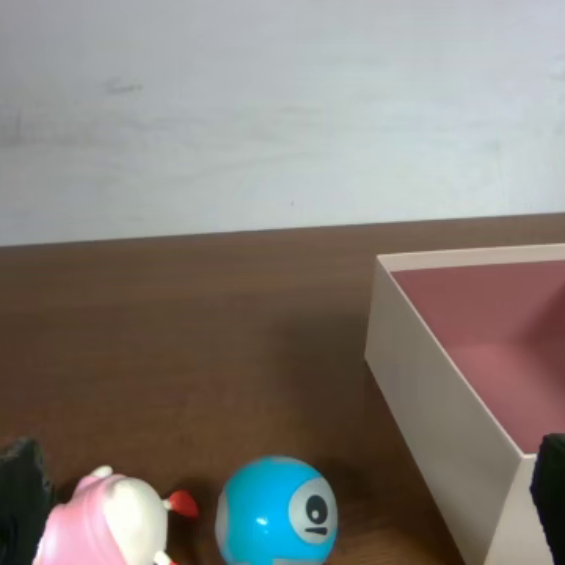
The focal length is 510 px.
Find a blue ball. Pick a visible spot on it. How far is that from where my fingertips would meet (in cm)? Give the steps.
Where the fingertips would meet: at (291, 464), depth ≈ 9.5 cm
Blue ball: at (275, 518), depth ≈ 22.4 cm
Ahead = object depth - fingertip depth = 22.4 - 9.5 = 12.9 cm
Right of the fingertips ≈ -0.8 cm
Down from the fingertips ≈ 7.0 cm
Distance = sqrt(ahead^2 + right^2 + down^2) = sqrt(12.9^2 + (-0.8)^2 + 7.0^2) = 14.7 cm
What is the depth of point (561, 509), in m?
0.087
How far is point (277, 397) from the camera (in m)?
0.370
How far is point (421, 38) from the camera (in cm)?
56.9
